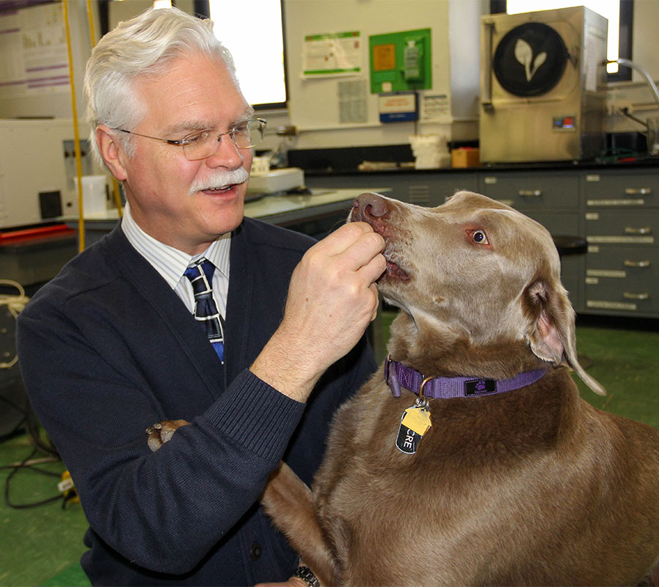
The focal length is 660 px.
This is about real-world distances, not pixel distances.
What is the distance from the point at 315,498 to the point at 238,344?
350 mm

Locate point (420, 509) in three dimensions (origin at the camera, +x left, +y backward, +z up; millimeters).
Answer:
(-161, -1172, -383)

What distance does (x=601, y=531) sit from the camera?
1.23 m

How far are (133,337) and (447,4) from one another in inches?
191

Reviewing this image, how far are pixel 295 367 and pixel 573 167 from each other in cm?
404

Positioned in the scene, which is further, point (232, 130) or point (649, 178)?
point (649, 178)

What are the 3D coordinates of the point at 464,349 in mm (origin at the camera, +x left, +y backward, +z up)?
(-280, -1372, -117)

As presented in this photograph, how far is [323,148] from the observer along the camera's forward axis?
6.11 m

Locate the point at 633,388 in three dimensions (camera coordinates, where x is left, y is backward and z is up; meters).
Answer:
(-1.65, -3.59, -0.52)

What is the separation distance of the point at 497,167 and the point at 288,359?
4.15 metres

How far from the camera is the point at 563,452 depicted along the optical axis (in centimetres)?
120

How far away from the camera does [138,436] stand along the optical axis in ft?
3.67

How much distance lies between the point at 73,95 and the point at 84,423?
160 cm

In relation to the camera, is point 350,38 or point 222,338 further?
point 350,38

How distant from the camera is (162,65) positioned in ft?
4.19

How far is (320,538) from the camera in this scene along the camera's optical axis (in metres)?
1.29

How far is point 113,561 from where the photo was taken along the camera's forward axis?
127 cm

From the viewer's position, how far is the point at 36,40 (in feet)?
18.3

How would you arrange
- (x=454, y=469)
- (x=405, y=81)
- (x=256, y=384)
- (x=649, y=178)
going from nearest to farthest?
(x=256, y=384)
(x=454, y=469)
(x=649, y=178)
(x=405, y=81)

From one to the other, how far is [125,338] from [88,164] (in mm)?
2992

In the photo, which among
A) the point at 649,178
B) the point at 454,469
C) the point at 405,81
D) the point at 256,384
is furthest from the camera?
the point at 405,81

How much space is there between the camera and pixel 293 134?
6.13 meters
